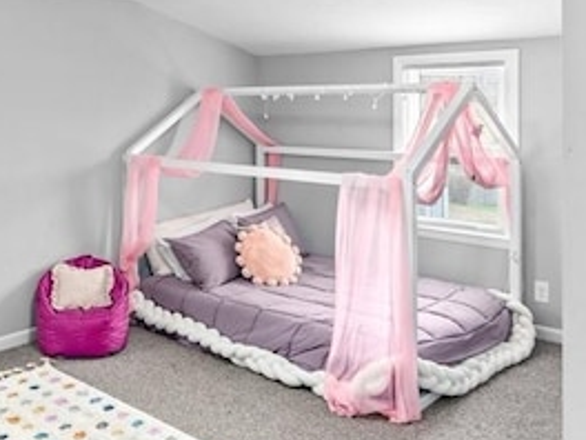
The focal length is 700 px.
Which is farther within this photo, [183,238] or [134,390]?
[183,238]

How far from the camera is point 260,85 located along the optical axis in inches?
226

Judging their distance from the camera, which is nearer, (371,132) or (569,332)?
(569,332)

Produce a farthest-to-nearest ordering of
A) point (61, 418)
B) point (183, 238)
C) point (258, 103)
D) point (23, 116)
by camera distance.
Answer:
point (258, 103) > point (183, 238) > point (23, 116) > point (61, 418)

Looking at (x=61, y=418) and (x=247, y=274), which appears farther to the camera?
(x=247, y=274)

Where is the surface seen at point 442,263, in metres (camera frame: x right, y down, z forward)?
(0.98, 0.26, 5.12)

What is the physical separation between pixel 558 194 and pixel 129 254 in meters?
2.65

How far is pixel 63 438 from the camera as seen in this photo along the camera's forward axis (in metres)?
3.07

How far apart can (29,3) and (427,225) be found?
305 cm

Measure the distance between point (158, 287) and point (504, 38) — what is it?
269 cm

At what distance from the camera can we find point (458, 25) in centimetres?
438

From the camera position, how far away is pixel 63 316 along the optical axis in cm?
394

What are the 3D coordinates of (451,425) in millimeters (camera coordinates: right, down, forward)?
(678, 900, 3499)

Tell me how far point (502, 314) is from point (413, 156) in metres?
1.26

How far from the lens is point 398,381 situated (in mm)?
3497

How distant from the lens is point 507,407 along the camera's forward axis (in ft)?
12.2

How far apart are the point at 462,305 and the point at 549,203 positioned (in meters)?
0.90

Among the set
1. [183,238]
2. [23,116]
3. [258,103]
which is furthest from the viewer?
[258,103]

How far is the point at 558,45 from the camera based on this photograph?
4417 millimetres

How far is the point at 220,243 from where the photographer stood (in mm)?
4711

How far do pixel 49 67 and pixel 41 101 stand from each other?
0.70 feet

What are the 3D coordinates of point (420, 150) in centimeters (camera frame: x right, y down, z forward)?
(62, -37, 369)

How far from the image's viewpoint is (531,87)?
4572mm
